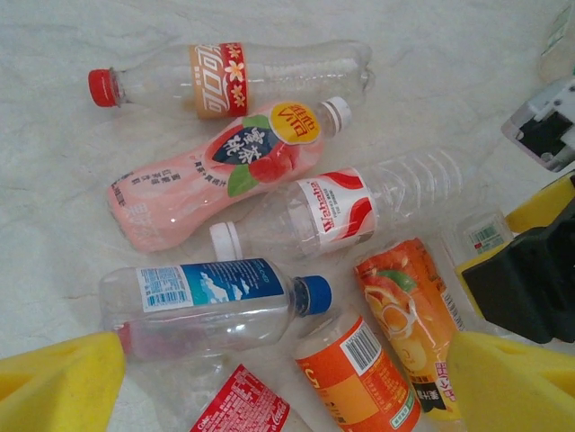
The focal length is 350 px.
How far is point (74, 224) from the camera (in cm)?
29.0
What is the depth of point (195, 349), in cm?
22.2
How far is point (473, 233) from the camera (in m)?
0.267
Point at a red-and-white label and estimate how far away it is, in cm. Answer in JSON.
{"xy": [244, 405], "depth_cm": 22.1}
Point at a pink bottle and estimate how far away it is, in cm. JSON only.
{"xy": [160, 202], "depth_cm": 24.5}
